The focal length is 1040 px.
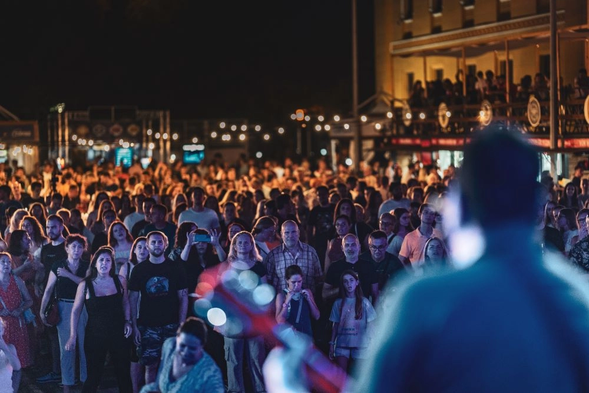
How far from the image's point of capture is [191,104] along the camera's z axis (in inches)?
2657

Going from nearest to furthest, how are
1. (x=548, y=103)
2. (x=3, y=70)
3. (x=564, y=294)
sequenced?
1. (x=564, y=294)
2. (x=548, y=103)
3. (x=3, y=70)

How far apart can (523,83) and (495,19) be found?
6.99 meters

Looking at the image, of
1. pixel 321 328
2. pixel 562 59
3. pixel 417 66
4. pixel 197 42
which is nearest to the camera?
pixel 321 328

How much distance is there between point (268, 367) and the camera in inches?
108

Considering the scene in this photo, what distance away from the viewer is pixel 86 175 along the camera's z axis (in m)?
24.7

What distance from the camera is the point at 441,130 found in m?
29.8

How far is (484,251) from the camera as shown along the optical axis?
195 centimetres

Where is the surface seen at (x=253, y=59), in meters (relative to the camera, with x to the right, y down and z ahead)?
(-2.77, -9.28, 70.69)

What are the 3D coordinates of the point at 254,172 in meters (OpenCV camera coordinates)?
(-0.95, -0.57, 24.59)

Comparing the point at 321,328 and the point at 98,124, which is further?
the point at 98,124

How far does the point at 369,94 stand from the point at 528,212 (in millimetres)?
68186

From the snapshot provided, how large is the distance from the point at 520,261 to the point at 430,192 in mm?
13222

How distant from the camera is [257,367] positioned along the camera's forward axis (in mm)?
9680

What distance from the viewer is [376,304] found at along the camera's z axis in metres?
9.80

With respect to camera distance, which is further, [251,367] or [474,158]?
[251,367]

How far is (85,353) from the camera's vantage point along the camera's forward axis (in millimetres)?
9391

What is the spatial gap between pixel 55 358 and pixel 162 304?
222 centimetres

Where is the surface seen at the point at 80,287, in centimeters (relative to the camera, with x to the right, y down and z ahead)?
(-190, 81, 928)

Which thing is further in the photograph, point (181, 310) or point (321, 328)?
point (321, 328)

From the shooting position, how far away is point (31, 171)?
38750mm

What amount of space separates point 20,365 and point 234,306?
201 cm

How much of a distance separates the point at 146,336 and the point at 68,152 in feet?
92.9
